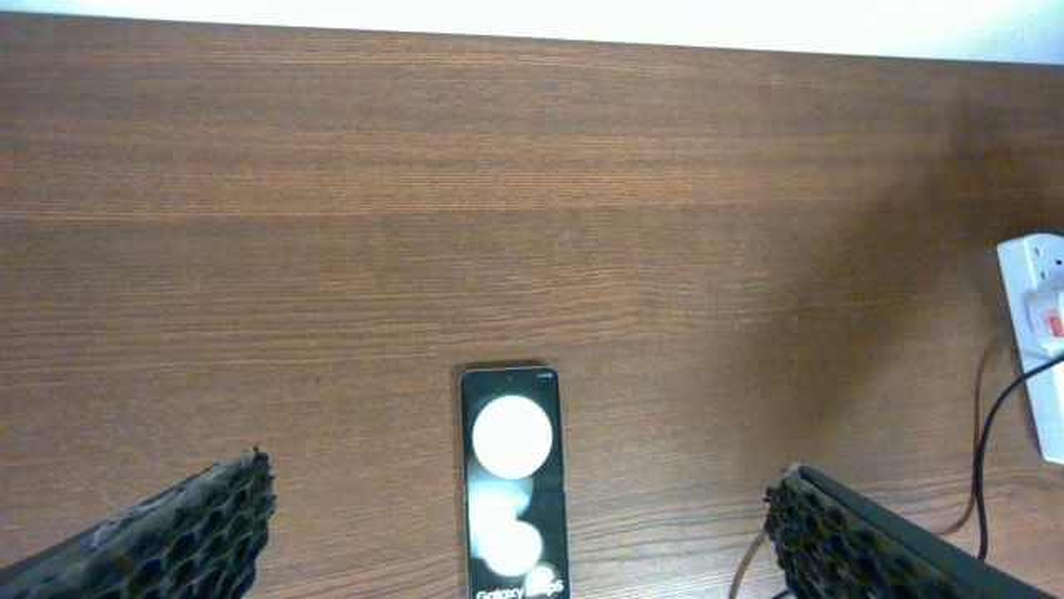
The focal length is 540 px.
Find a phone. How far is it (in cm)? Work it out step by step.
Position in the image: (511, 410)
Edges: (464, 485), (562, 482)
Size in the image = sqrt((562 - 464)^2 + (485 - 482)^2) = 98 px
True size: about 6.9 cm
Depth = focal length * true size / size in the image = 540 * 6.9 / 98 = 38.0 cm
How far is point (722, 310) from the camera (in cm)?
43.9
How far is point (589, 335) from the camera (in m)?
0.411
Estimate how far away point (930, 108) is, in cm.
52.5
